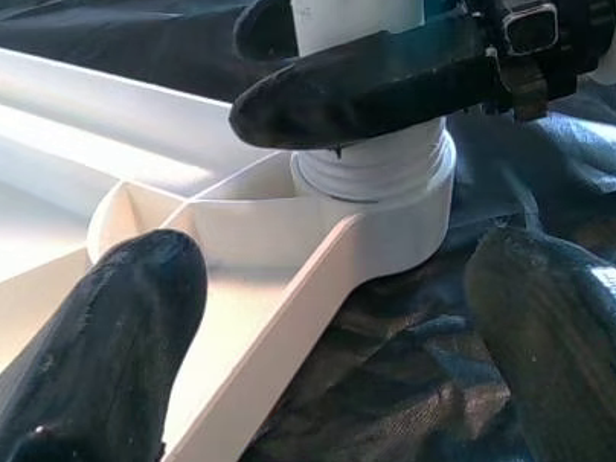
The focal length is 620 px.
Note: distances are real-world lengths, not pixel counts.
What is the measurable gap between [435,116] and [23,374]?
0.13 meters

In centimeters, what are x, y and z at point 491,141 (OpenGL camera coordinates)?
(7.4, 3.6, -25.4)

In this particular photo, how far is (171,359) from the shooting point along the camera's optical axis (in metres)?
0.09

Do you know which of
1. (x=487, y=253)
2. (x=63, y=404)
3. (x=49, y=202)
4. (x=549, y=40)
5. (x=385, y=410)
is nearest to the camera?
(x=63, y=404)

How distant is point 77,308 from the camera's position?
0.07 metres

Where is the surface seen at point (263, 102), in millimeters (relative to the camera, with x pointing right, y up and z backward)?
(-12, 35, -170)

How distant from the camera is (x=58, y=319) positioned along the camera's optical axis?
0.07m

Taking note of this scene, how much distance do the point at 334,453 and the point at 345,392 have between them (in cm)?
1.9

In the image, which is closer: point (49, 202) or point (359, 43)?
point (359, 43)

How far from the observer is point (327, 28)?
0.569 ft

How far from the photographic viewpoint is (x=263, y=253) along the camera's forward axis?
0.21m

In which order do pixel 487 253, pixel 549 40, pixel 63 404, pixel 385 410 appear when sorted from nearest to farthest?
pixel 63 404 < pixel 487 253 < pixel 549 40 < pixel 385 410

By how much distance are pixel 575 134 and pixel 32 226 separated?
0.22 m

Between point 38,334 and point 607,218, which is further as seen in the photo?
point 607,218

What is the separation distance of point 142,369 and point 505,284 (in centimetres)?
5.1

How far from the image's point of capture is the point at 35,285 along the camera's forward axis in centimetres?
19.9

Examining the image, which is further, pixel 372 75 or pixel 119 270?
pixel 372 75

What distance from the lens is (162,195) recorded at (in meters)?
0.21

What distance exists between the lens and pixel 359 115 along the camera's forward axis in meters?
0.16

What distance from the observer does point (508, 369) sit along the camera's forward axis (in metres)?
0.09

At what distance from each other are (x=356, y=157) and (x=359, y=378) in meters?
0.07

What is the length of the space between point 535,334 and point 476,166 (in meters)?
0.17

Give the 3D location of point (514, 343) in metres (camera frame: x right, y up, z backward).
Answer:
(0.028, -0.015, -0.088)
